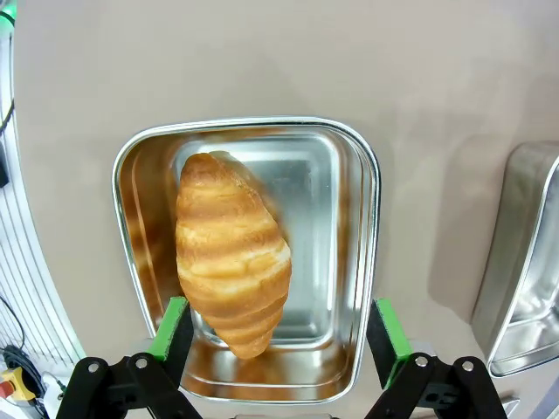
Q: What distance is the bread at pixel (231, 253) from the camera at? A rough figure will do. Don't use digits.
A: seventeen centimetres
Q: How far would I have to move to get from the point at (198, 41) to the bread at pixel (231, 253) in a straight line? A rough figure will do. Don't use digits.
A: thirteen centimetres
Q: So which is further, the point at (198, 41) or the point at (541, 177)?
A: the point at (198, 41)
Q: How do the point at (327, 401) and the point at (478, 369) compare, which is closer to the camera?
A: the point at (478, 369)
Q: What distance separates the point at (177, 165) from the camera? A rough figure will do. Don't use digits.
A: nineteen centimetres
